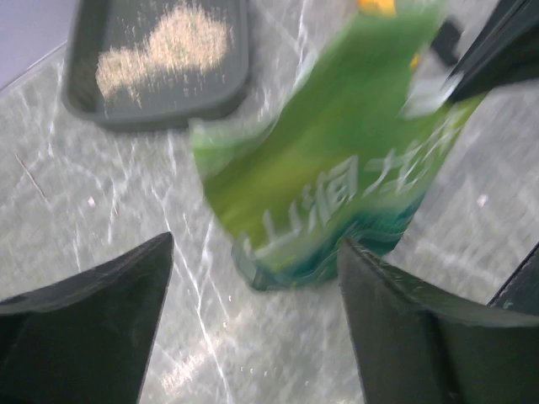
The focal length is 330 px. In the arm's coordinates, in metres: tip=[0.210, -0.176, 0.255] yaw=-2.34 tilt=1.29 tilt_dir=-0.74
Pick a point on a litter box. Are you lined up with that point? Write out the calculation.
Litter box: at (171, 98)
Where the gripper would land if it went straight down: (283, 305)
Error right in the picture ≈ -0.166 m
Error up in the picture ≈ 0.293 m
Picture right, in the arm's axes = (cos(yaw), sin(yaw)) = (cos(-2.34), sin(-2.34)) = (-0.696, -0.718)
Picture up, in the arm's axes = (-sin(yaw), cos(yaw)) = (0.718, -0.696)
Move = error right × picture right + error up × picture up = -0.166 × (-0.696, -0.718) + 0.293 × (0.718, -0.696) = (0.326, -0.085) m
New position = tip + move = (0.210, -0.176) + (0.326, -0.085) = (0.536, -0.261) m
Distance to move = √(0.326² + (-0.085)²) = 0.337 m
Lined up (within 0.02 m)? 0.337 ≥ 0.02, so no
